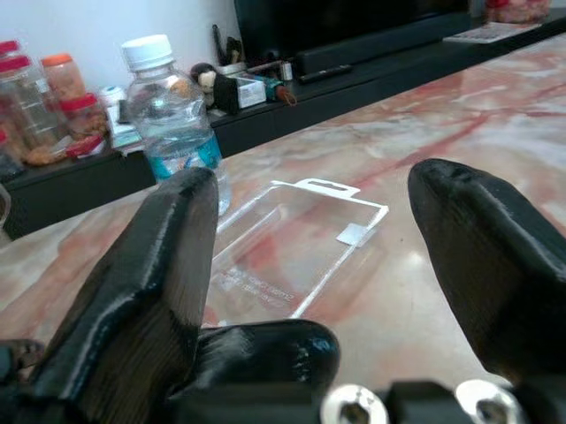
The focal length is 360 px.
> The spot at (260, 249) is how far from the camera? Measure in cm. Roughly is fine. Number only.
24
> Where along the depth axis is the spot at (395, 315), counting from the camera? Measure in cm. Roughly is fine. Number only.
18
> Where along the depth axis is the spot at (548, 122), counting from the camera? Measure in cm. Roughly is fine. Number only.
32
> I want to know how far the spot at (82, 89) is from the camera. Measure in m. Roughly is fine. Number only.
1.00
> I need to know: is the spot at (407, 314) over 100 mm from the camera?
yes
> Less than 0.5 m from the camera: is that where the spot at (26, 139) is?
no
